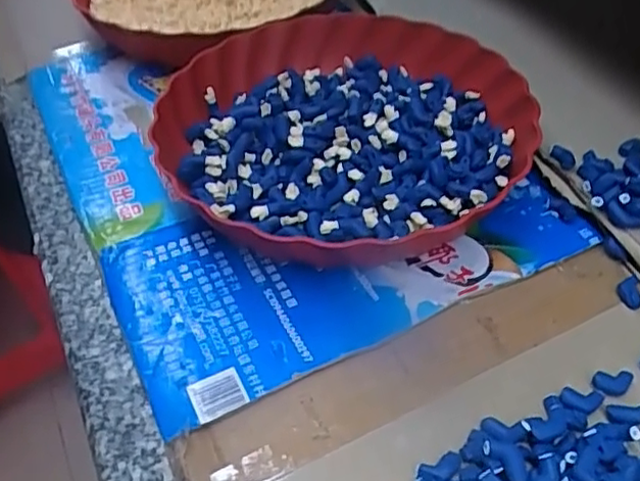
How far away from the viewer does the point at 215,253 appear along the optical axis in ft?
1.315

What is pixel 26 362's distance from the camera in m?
1.159

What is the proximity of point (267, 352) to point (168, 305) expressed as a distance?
69mm

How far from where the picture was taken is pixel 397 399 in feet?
1.068

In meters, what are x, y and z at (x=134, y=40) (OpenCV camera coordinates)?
(-0.160, -0.172, 0.557)

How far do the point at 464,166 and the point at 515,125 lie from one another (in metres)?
0.053

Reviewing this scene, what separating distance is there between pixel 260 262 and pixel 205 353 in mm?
68

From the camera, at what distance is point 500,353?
345mm

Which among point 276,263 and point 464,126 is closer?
point 276,263

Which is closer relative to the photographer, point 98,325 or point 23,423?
point 98,325

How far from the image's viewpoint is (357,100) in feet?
1.449

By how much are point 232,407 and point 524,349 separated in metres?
0.159

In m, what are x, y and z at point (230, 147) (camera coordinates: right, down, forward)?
(-0.059, -0.061, 0.423)

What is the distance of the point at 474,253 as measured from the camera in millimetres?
389

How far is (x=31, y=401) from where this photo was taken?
3.921 feet

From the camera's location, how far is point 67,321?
1.257 feet

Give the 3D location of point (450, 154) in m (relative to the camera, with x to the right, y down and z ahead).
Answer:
(0.082, -0.054, 0.404)

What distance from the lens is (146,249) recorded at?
41.2 cm

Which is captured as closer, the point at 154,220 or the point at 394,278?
the point at 394,278

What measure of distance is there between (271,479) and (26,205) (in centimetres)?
29.7

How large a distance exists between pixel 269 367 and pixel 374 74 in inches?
10.62

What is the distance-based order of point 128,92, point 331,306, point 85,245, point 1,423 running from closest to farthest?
point 331,306, point 85,245, point 128,92, point 1,423

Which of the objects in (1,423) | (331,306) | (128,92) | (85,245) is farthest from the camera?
(1,423)
